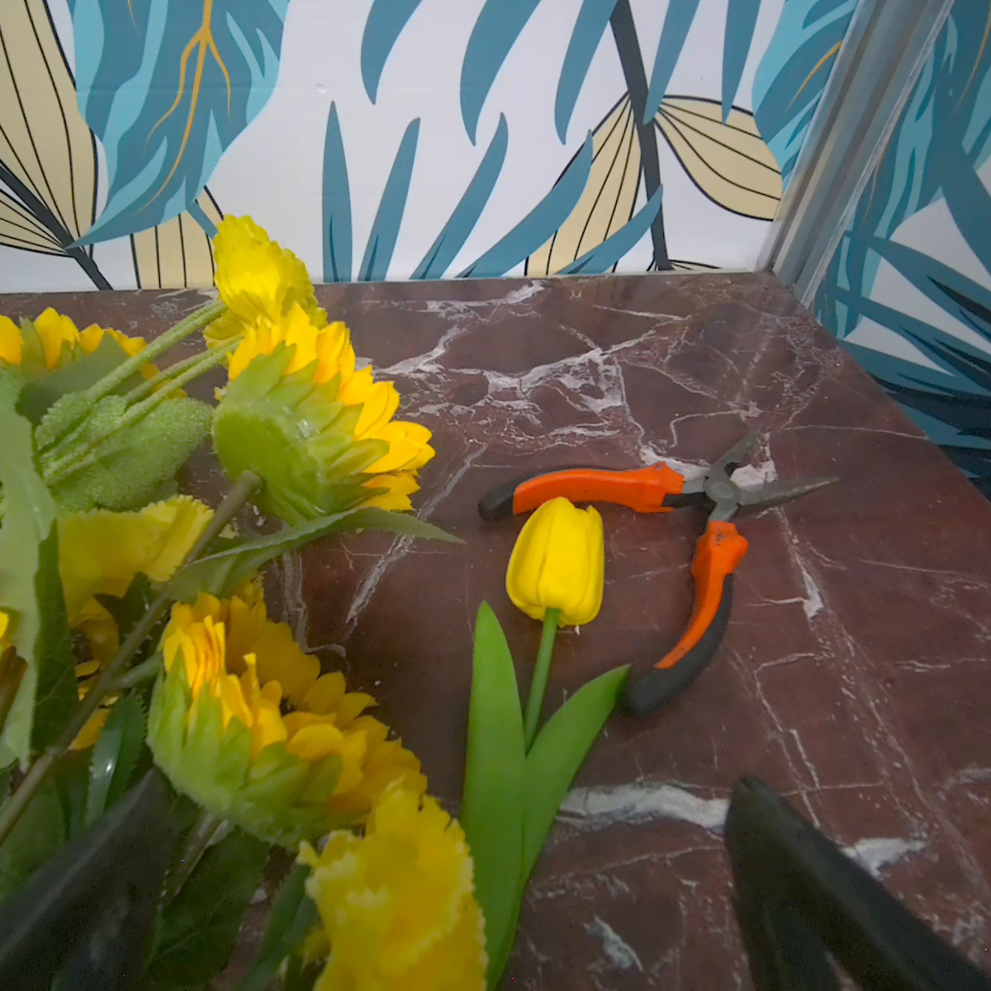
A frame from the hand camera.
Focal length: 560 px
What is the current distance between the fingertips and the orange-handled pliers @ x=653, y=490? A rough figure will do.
186 millimeters
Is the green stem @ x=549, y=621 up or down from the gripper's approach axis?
Down
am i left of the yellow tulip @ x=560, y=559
Yes
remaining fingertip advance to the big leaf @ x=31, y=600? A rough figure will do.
47 millimeters
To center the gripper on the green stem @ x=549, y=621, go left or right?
Right
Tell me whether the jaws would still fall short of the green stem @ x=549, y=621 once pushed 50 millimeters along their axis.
Yes
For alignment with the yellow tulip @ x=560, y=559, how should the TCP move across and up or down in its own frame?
41 millimeters to the right, 26 millimeters down
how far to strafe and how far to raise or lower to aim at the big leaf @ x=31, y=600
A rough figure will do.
102 millimeters to the left, 4 millimeters up
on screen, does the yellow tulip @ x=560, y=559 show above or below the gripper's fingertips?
Above
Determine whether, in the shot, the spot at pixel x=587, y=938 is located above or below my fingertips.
Below
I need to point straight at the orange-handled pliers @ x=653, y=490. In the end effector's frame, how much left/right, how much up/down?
92 millimeters to the right, 24 millimeters down
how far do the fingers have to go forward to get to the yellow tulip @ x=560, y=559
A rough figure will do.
111 millimeters
